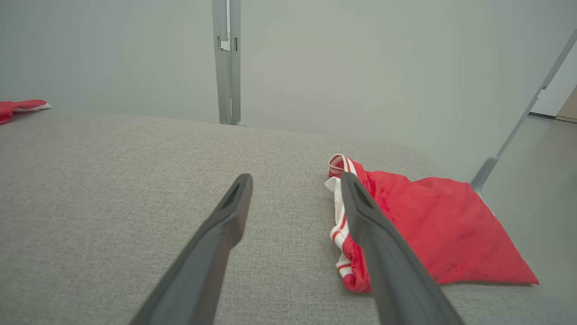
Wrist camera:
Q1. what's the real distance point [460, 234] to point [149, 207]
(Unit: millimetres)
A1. They're about 333 mm apart.

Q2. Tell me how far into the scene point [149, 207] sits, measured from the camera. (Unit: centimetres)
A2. The camera is 24.0 cm from point [149, 207].

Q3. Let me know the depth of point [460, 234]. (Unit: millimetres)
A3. Maybe 229 mm.

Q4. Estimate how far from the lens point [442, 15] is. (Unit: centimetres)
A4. 58.3 cm, roughly.

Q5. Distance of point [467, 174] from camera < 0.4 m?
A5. no

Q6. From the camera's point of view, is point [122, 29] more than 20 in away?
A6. yes

